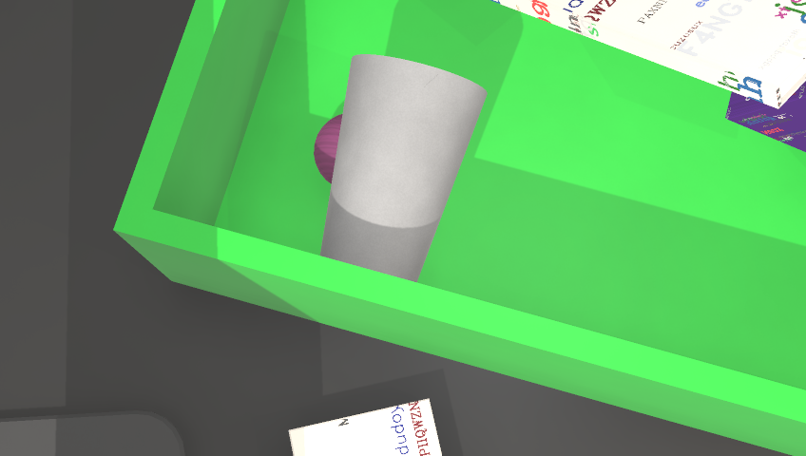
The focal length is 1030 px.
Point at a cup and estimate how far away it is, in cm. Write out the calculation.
Location: (396, 161)
Opposite edges: (337, 150), (453, 182)
Span in the image = sqrt((453 - 337)^2 + (182 - 150)^2) = 120 px
True span ≈ 5.9 cm
Depth = focal length * true span / span in the image = 1030 * 5.9 / 120 = 50.6 cm
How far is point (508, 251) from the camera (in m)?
0.572
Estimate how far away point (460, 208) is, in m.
0.577
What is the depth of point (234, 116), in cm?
55.3
